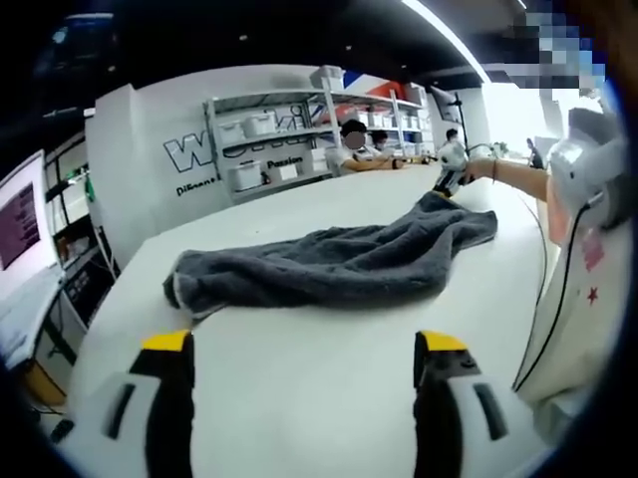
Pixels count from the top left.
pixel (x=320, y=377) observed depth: 0.15 m.
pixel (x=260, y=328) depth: 0.23 m.
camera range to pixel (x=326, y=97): 2.38 m.
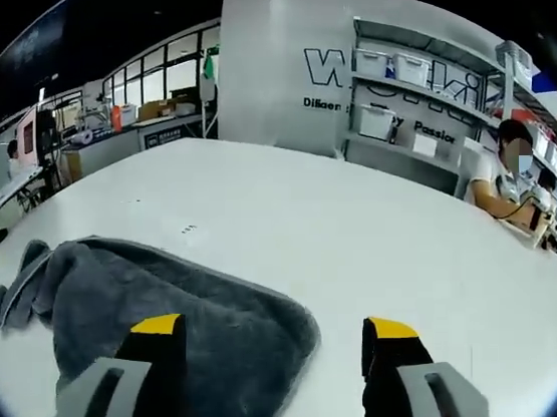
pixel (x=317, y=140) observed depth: 2.15 m.
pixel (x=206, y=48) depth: 2.66 m.
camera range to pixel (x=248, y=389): 0.14 m.
